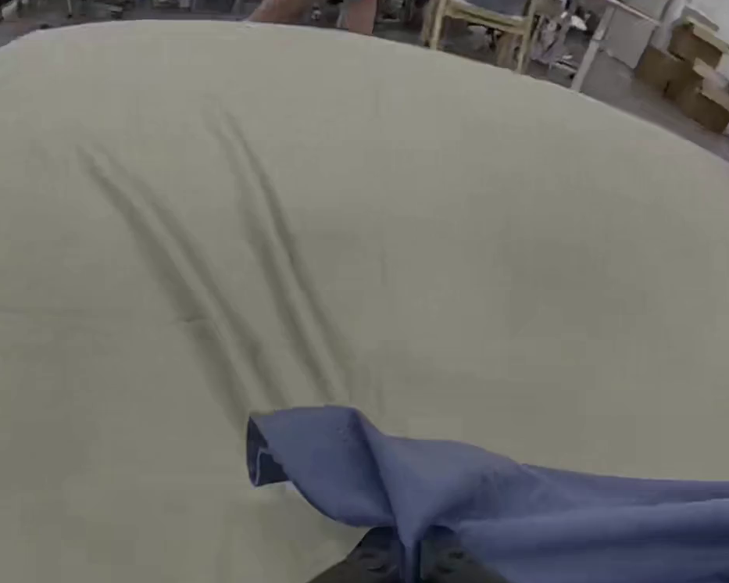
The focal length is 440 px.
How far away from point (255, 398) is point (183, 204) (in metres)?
0.187

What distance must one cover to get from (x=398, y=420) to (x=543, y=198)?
0.322 m

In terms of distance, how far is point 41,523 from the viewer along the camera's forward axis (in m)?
0.162

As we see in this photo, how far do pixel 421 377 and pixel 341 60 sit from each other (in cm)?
56.9

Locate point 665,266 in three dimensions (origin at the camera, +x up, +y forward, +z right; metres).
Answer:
(0.035, 0.410, 0.325)

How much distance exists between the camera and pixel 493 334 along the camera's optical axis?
29.6 centimetres

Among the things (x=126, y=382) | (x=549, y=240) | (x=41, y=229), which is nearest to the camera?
(x=126, y=382)

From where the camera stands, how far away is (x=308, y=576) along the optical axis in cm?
17.3

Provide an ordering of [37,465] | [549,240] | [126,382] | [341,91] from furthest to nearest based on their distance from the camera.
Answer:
1. [341,91]
2. [549,240]
3. [126,382]
4. [37,465]

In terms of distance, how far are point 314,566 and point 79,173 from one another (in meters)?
0.380

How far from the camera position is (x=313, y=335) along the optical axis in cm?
27.1

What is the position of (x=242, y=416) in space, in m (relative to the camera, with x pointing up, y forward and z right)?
(-0.065, 0.225, -0.066)

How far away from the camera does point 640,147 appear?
0.678m

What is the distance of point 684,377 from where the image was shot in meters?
0.302

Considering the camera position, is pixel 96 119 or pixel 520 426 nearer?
pixel 520 426

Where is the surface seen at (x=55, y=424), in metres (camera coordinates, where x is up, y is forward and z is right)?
(-0.067, 0.200, -0.172)

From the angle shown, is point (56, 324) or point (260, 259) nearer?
point (56, 324)

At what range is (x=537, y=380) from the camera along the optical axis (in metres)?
0.275

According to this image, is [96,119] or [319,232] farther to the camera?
[96,119]

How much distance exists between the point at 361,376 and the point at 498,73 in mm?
748

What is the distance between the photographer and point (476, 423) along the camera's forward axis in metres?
0.245

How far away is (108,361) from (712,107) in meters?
5.753

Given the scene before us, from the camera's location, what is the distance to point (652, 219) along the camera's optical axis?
18.98 inches
